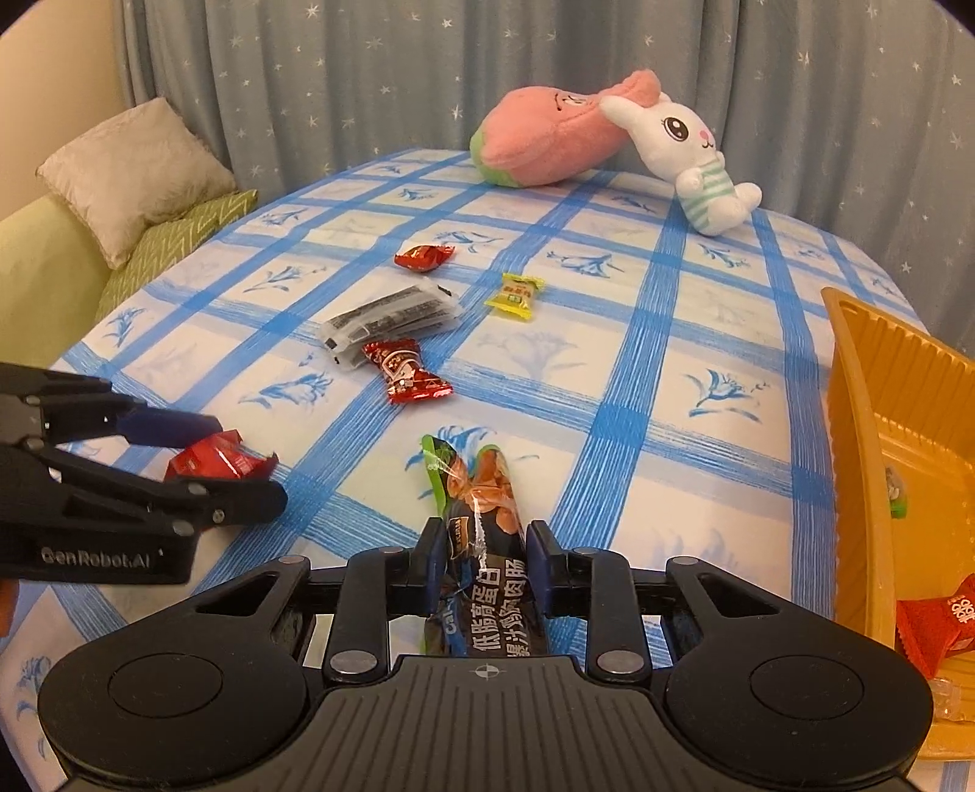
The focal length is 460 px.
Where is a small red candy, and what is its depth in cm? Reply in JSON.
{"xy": [425, 257], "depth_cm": 33.4}
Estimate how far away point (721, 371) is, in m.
0.260
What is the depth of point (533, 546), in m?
0.119
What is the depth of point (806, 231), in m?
0.492
